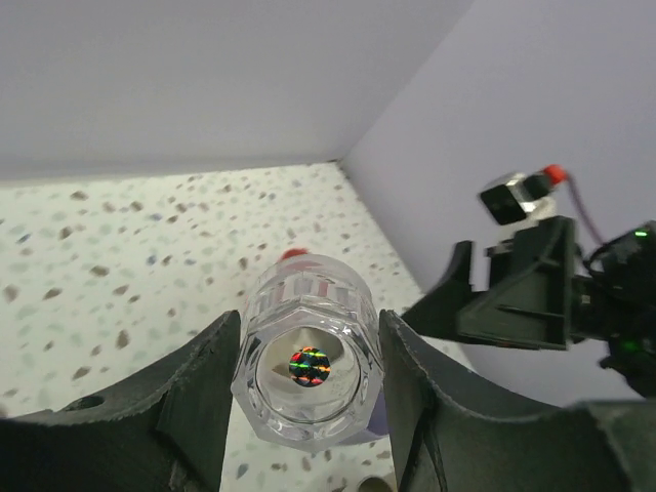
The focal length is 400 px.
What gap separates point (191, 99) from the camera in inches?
23.78

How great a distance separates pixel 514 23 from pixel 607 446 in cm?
88.5

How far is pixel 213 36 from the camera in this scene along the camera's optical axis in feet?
1.75

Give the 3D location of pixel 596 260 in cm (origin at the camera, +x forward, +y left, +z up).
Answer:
(34.0, -22.5, -1.0)

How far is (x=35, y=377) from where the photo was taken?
433 mm

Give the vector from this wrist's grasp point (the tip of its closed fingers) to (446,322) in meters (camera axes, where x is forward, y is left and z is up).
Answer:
(0.209, -0.108, -0.041)

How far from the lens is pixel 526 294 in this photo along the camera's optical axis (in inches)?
11.35

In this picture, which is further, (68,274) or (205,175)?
(205,175)

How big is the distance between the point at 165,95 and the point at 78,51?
12.9 centimetres

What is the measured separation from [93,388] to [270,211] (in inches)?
16.98

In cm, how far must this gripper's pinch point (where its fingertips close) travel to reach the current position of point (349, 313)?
1.8

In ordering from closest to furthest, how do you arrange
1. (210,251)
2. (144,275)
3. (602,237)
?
(144,275)
(210,251)
(602,237)

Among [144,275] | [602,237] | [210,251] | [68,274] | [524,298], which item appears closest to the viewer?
[524,298]

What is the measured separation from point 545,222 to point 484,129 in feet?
1.87

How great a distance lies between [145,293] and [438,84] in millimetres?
712

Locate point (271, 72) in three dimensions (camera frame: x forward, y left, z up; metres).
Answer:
(0.647, 0.103, 0.288)

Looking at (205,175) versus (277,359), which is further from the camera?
(205,175)

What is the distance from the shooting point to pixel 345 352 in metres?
0.13

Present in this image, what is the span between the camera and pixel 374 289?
0.84 meters

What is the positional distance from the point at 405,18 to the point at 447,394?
30.91 inches

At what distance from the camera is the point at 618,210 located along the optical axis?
68.4cm

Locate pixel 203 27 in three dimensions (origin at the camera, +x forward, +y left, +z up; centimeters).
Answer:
(51.1, 16.9, 28.7)

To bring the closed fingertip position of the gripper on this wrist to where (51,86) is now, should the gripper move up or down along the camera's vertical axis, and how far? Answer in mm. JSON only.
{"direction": "up", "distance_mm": 218}

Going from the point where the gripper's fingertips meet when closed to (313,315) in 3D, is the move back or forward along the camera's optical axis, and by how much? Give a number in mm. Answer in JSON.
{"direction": "back", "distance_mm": 19}

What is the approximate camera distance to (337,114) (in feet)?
2.83

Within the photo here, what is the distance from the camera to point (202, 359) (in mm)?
98

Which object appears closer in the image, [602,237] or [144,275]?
[144,275]
